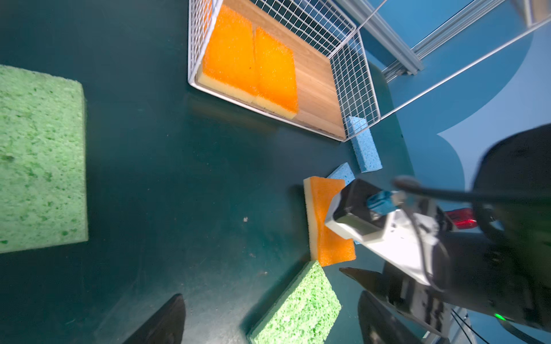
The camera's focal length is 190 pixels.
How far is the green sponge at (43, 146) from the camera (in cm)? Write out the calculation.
Real size ≈ 11.4 cm
Edge pixels: (43, 73), (43, 246)
Size in pixels = 246 - 73 = 173 px
Depth = focal length * real size / size in pixels = 190 * 11.4 / 173 = 12.5 cm
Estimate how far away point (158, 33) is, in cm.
21.7
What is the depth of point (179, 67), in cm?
22.2
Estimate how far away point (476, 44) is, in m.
0.509
